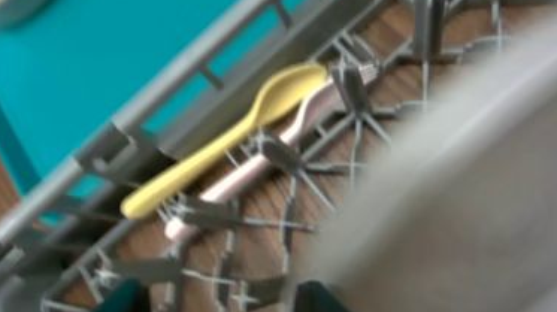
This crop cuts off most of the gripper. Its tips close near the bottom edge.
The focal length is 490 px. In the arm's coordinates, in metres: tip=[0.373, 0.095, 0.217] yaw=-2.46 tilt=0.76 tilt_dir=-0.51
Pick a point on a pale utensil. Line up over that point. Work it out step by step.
Pale utensil: at (291, 84)
Going straight down, the gripper lands at: (338, 276)
Offset right in the picture ≈ -0.020 m
Offset up in the picture ≈ 0.112 m
Picture right, in the arm's axes = (cos(yaw), sin(yaw)) = (cos(-2.46), sin(-2.46)) = (-0.777, -0.630)
Picture up, in the arm's axes = (-sin(yaw), cos(yaw)) = (0.630, -0.777)
Move = offset right × picture right + offset up × picture up = -0.020 × (-0.777, -0.630) + 0.112 × (0.630, -0.777) = (0.086, -0.074) m
Target = tip + move = (0.373, 0.095) + (0.086, -0.074) = (0.459, 0.021) m
Length of the move = √(0.086² + (-0.074)²) = 0.113 m
Lined up before the move (within 0.02 m)? 0.113 ≥ 0.02, so no
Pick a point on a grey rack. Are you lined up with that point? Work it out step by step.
Grey rack: at (20, 288)
Going straight down, the gripper lands at: (338, 276)
Offset right in the picture ≈ -0.203 m
Offset up in the picture ≈ -0.012 m
Picture right, in the arm's axes = (cos(yaw), sin(yaw)) = (cos(-2.46), sin(-2.46)) = (-0.777, -0.630)
Picture up, in the arm's axes = (-sin(yaw), cos(yaw)) = (0.630, -0.777)
Move = offset right × picture right + offset up × picture up = -0.203 × (-0.777, -0.630) + (-0.012) × (0.630, -0.777) = (0.150, 0.137) m
Target = tip + move = (0.373, 0.095) + (0.150, 0.137) = (0.523, 0.232) m
Length of the move = √(0.150² + 0.137²) = 0.203 m
Lined up (within 0.02 m)? 0.203 ≥ 0.02, so no
